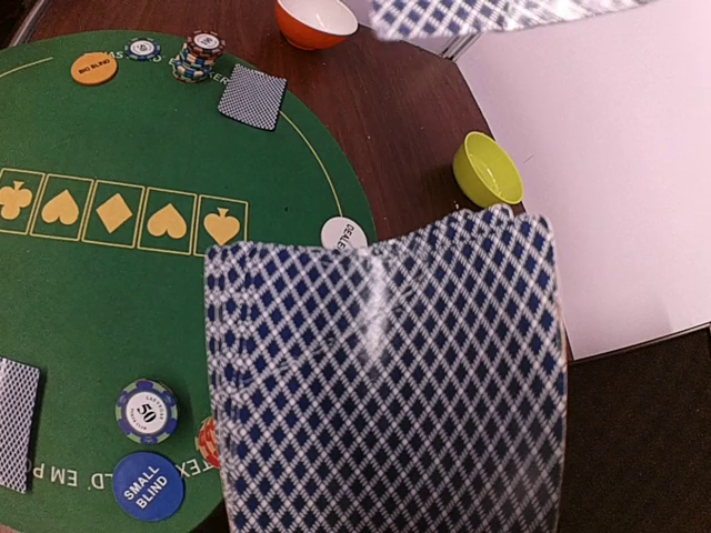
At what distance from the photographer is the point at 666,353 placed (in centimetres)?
29.4

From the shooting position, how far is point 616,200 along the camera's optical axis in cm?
45.7

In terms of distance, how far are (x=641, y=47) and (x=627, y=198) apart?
0.238 metres

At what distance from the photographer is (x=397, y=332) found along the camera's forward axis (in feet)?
0.214

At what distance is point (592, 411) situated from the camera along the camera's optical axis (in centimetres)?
33.2

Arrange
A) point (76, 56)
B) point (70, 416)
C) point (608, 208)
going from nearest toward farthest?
point (70, 416) → point (76, 56) → point (608, 208)

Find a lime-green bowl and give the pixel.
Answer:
(488,169)

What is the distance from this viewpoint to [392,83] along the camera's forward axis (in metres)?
0.516

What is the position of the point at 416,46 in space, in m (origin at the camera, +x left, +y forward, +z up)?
(-0.104, 0.623, 0.407)

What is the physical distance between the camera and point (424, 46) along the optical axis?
0.688 m

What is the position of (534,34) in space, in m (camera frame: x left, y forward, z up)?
(-0.314, 0.545, 0.412)

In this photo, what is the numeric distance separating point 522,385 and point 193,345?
244 millimetres

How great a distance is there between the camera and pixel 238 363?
0.062 meters

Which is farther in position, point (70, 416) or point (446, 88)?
point (446, 88)

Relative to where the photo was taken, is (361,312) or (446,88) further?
(446,88)

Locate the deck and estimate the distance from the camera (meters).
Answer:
(383, 379), 0.062 meters

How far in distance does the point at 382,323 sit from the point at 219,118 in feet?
1.107

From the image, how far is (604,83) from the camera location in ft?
1.482

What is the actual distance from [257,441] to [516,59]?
0.732m
